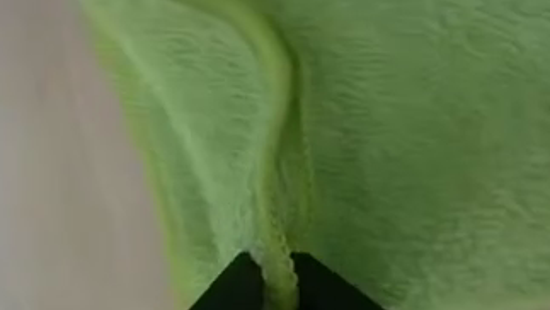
How much higher or lower than the tool line is the green towel near [435, 62], as seen by the wrist camera?
A. 41 millimeters up B. 41 millimeters down
Answer: A
Which way should I jog the tool to line it up with the green towel near [435, 62], left or right?
A. right B. left
Answer: A
How far must the end effector move forward until its tips are level with the green towel near [435, 62]?
A. 11 millimeters B. 23 millimeters
Answer: B
